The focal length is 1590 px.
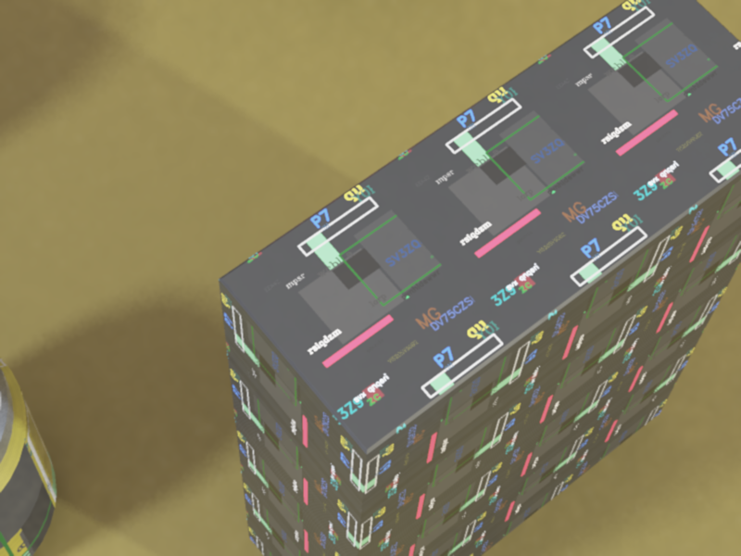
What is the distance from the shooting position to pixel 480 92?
2.346 ft

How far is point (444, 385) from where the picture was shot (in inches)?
15.90

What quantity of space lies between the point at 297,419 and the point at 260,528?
16.2 centimetres

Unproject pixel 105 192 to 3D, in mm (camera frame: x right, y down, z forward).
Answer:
(-114, -37, 686)

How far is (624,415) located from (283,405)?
0.655 feet

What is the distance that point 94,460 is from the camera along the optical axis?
63.2 cm

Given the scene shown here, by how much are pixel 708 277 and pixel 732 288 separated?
0.172 metres

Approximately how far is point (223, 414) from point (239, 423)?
0.139 meters

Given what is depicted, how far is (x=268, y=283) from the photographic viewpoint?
415mm

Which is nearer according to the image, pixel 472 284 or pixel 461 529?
pixel 472 284

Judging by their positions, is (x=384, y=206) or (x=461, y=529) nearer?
(x=384, y=206)

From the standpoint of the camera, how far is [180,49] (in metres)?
0.720

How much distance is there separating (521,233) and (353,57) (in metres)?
0.313

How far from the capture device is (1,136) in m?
0.697

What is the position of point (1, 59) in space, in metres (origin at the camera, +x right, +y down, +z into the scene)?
(-0.166, -0.098, 0.714)

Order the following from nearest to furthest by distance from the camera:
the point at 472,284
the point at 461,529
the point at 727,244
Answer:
the point at 472,284
the point at 727,244
the point at 461,529

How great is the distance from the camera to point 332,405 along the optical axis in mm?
401

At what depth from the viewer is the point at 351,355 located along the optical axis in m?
0.407

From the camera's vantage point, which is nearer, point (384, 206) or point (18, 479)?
point (384, 206)

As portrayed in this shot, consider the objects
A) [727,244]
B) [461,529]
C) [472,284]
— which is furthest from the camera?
[461,529]

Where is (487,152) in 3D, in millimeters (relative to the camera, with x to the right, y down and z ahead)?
(32, -34, 435)

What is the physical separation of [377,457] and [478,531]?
0.182m

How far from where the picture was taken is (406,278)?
0.417m
